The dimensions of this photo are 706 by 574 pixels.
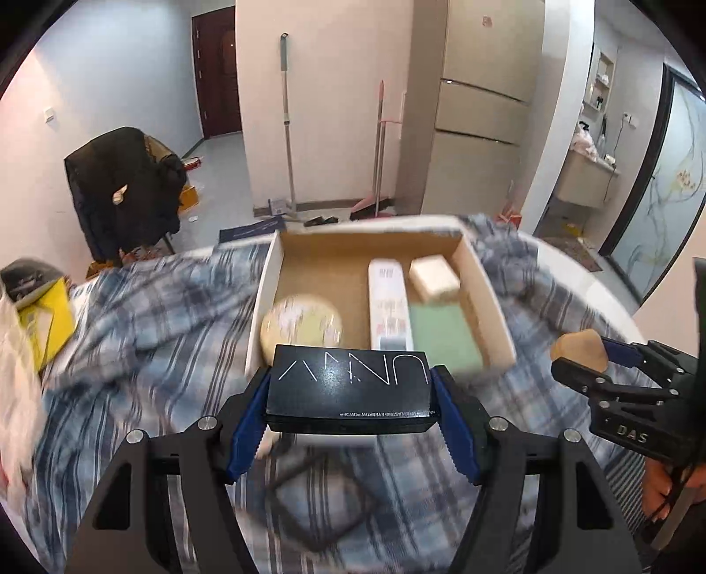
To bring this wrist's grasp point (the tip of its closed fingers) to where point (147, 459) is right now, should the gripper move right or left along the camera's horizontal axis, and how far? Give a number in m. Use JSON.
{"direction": "left", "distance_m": 0.058}

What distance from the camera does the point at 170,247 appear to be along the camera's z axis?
1375 millimetres

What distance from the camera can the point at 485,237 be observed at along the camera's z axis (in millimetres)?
387

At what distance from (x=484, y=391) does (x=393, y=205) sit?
1.667 m

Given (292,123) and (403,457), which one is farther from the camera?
(292,123)

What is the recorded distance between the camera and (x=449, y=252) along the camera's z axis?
342 millimetres

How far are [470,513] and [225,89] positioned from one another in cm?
442.4

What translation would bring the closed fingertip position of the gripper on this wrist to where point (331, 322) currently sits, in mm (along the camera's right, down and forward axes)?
(-17, -14, 94)

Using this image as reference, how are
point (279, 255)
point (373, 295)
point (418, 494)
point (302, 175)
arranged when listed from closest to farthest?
point (418, 494) → point (373, 295) → point (279, 255) → point (302, 175)

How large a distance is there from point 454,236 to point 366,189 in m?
1.495

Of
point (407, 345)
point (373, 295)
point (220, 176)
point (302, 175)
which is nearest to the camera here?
point (407, 345)

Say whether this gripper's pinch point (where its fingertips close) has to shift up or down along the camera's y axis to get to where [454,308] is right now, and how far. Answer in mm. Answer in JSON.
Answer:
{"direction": "up", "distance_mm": 23}

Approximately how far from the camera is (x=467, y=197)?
128.7 centimetres

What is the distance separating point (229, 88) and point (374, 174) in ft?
10.476

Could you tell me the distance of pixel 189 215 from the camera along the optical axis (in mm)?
1739

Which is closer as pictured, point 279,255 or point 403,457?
point 403,457

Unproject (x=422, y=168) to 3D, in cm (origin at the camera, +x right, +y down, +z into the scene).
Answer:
(35.1, -64.6, 121.7)

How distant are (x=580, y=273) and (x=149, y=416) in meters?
0.678

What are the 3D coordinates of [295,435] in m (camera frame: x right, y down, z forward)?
(-0.044, 0.106, 0.187)

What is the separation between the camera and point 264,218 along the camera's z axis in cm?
167.4

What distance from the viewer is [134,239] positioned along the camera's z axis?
1030mm

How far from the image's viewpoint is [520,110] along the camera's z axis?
2.910 ft

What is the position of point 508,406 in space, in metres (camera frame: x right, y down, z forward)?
(0.155, 0.108, 0.224)

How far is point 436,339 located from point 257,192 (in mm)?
1652

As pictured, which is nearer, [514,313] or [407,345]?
[407,345]

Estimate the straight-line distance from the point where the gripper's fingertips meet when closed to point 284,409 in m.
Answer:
0.048

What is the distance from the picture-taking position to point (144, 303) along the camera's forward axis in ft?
0.843
